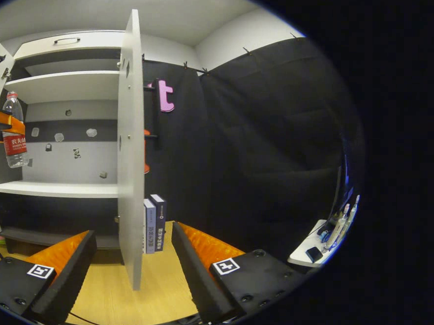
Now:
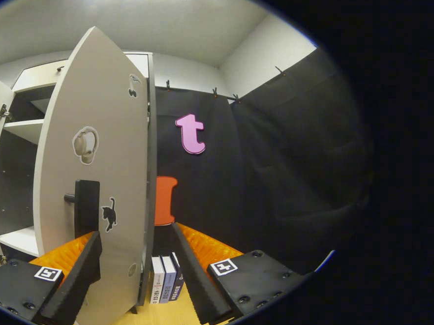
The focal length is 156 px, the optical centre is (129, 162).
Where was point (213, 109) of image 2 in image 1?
[182, 78]
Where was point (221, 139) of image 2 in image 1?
[189, 102]
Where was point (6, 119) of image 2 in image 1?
[7, 79]
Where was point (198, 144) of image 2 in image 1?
[167, 104]
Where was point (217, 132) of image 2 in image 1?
[186, 96]
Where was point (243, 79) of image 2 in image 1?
[214, 56]
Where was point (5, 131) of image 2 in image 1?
[4, 88]
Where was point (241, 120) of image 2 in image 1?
[209, 88]
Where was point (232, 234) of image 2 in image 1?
[205, 186]
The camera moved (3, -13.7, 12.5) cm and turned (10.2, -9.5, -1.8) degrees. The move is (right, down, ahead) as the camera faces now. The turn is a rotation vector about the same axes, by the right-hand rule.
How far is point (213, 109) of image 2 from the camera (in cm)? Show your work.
In image 1: (182, 78)
Lens distortion: too large to triangulate
Estimated depth: about 91.3 cm
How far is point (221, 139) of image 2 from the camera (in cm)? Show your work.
In image 1: (189, 102)
Lens distortion: too large to triangulate
Estimated depth: about 85.5 cm
